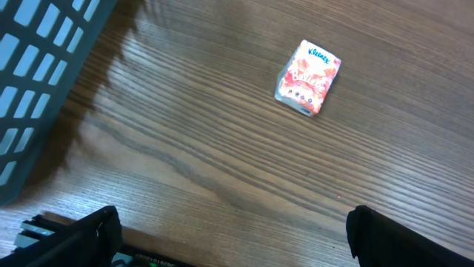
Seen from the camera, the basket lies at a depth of 20.3 cm.
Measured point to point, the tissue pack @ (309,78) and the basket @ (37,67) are 26.4 cm apart.
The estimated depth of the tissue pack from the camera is 27.7 cm.
